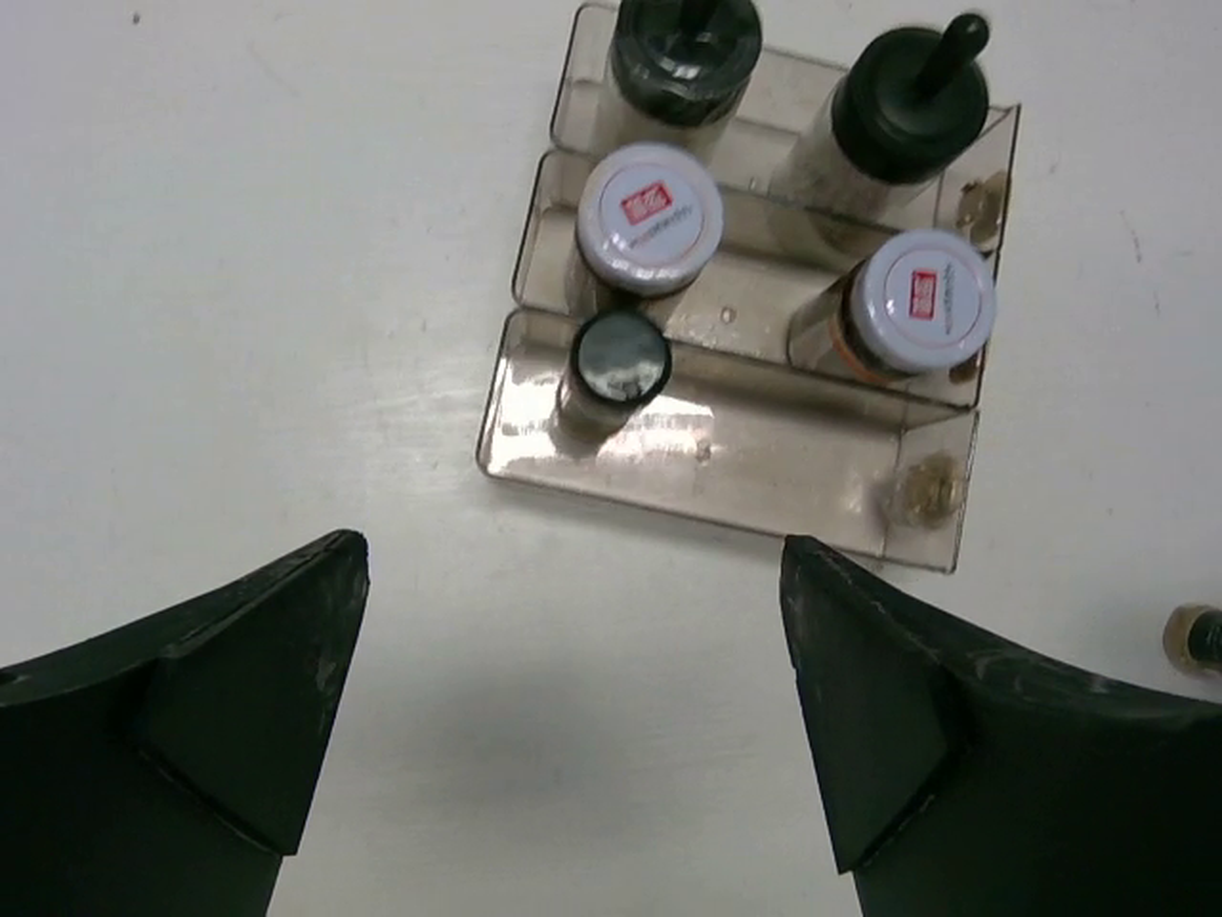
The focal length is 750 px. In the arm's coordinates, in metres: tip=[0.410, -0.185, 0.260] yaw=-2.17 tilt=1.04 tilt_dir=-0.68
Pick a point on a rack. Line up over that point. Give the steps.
Rack: at (766, 459)
Spot straight below the gripper: (522, 566)
Error right in the picture ≈ 0.131 m
Error up in the picture ≈ 0.059 m
Picture right, in the arm's axes = (cos(yaw), sin(yaw)) = (cos(-2.17), sin(-2.17)) = (-0.564, -0.826)
Picture up, in the arm's axes = (-sin(yaw), cos(yaw)) = (0.826, -0.564)
Move = error right * picture right + error up * picture up = 0.131 * (-0.564, -0.826) + 0.059 * (0.826, -0.564) = (-0.025, -0.141) m
Target = tip + move = (0.410, -0.185) + (-0.025, -0.141) = (0.385, -0.326) m
Distance to move = sqrt((-0.025)^2 + (-0.141)^2) = 0.143 m
Lined up already (within 0.02 m)? 0.143 >= 0.02, so no
